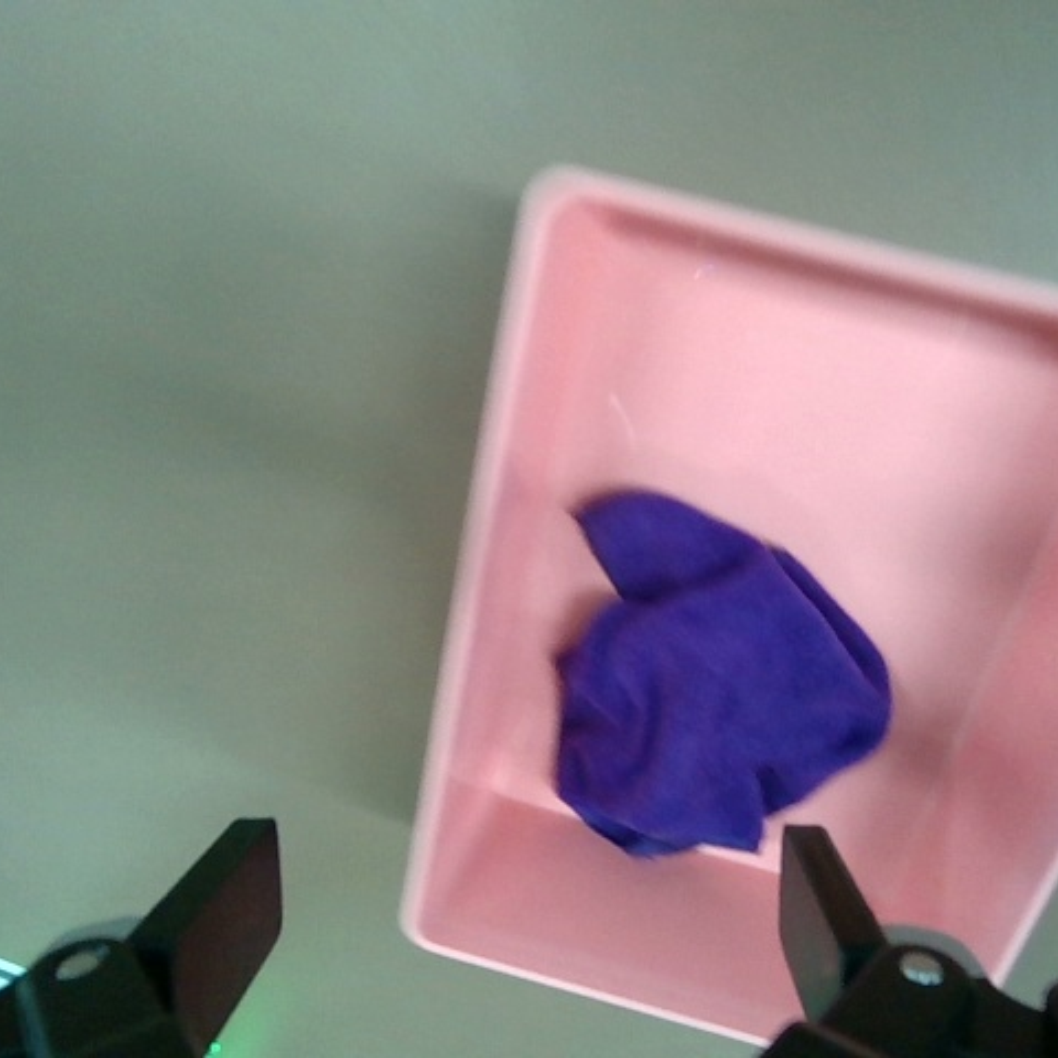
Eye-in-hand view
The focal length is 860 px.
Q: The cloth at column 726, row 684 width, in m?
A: Around 0.153 metres, I'd say.
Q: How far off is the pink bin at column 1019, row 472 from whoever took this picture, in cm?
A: The pink bin at column 1019, row 472 sits about 36.6 centimetres away.
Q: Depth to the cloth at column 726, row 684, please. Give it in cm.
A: It's 37.7 centimetres away.
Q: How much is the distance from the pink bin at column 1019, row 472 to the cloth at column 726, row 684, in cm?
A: That's roughly 15.6 centimetres.
